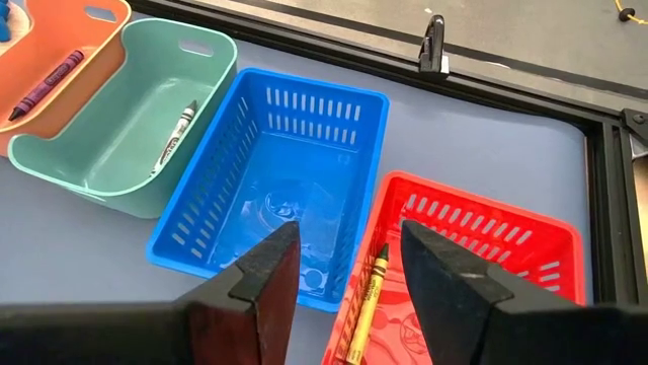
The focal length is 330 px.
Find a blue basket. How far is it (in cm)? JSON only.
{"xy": [294, 173], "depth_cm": 26.4}
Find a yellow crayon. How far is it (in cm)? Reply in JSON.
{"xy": [372, 299], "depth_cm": 20.9}
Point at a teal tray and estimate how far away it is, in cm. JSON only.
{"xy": [120, 112], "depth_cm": 27.0}
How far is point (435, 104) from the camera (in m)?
0.307
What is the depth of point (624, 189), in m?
0.250
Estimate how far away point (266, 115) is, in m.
0.269
